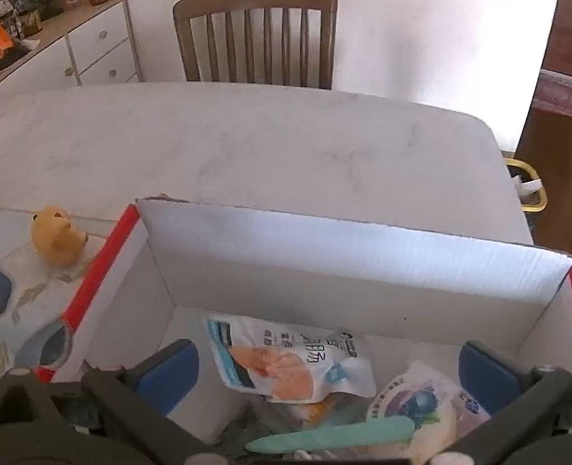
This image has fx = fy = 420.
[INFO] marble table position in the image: (240, 144)
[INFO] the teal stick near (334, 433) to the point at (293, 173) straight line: 28.7 cm.
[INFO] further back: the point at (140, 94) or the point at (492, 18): The point at (492, 18).
